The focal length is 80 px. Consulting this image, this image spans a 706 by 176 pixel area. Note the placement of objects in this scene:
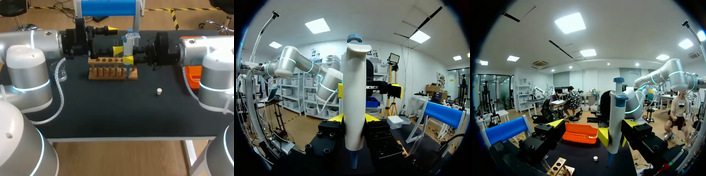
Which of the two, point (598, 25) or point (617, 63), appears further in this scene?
point (617, 63)

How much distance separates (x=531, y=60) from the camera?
254.1 cm

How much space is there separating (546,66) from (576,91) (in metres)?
3.088

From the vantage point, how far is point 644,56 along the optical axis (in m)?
2.915

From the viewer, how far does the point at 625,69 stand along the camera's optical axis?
5.067 metres

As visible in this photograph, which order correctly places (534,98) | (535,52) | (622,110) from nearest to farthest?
(622,110) < (535,52) < (534,98)

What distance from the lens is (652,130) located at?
4.707 ft

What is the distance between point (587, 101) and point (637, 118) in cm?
393.4

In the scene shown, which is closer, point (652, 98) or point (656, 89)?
point (652, 98)

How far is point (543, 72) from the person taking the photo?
496.6 centimetres

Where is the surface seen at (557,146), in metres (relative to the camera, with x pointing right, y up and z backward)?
(-0.245, -0.385, -0.402)

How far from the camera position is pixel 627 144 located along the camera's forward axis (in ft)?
1.342

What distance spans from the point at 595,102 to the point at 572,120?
89.14 inches

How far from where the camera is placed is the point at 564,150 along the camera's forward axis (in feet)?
1.225

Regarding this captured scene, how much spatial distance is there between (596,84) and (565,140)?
191.43 inches

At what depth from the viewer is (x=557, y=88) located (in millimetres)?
5804

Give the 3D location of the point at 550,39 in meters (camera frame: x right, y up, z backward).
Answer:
(-1.241, 1.521, -1.646)

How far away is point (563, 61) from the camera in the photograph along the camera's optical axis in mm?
3699

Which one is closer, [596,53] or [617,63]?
[596,53]

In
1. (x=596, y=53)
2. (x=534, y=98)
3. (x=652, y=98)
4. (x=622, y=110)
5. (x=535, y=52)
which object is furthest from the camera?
(x=534, y=98)

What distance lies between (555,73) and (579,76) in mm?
2181

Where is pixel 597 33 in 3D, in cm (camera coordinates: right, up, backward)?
(14.3, 160.1, -170.0)

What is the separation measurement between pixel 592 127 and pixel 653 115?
309.9cm
